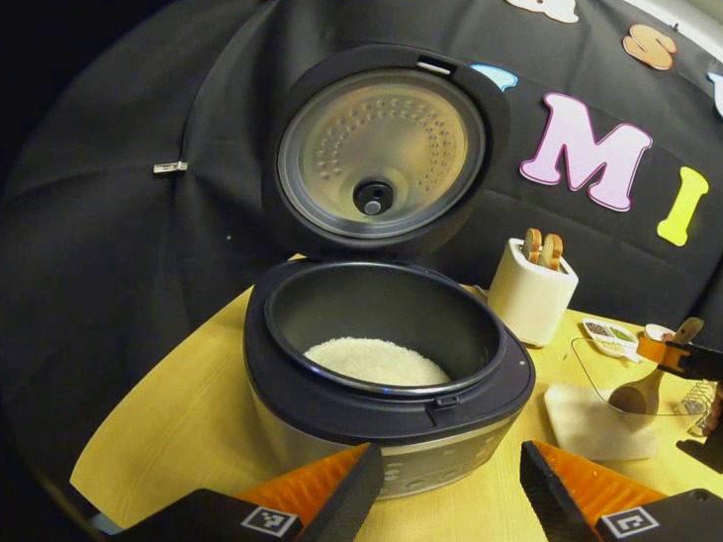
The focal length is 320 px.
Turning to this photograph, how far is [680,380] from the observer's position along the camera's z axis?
0.389m

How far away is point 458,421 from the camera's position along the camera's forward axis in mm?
164

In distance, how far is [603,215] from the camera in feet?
2.078

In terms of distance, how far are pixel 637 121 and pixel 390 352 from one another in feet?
3.000

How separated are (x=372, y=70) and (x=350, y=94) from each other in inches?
1.22

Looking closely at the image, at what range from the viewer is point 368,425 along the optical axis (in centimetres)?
15.7

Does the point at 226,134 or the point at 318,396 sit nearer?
the point at 318,396

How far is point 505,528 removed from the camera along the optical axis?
0.565 feet

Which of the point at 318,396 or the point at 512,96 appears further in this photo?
the point at 512,96

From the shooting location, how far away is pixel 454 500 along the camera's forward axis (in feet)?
0.694

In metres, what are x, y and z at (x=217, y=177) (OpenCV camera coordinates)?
(-0.396, -0.280, 0.744)

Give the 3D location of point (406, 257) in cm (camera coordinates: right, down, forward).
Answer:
(5.2, -1.8, 36.6)

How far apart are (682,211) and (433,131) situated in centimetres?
89.8

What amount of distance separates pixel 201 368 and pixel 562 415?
483 mm

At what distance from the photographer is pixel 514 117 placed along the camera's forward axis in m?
0.616

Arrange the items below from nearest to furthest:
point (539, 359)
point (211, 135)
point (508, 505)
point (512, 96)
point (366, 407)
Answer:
point (366, 407)
point (508, 505)
point (539, 359)
point (512, 96)
point (211, 135)

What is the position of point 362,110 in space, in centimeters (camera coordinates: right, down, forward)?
(-1.0, -16.6, 25.6)

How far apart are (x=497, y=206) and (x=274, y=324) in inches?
25.25

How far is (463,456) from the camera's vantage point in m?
0.176

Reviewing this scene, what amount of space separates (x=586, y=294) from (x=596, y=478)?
32.69 inches

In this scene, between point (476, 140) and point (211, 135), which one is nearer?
point (476, 140)

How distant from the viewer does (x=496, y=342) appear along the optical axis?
0.246m

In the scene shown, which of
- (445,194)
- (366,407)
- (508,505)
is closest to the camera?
(366,407)
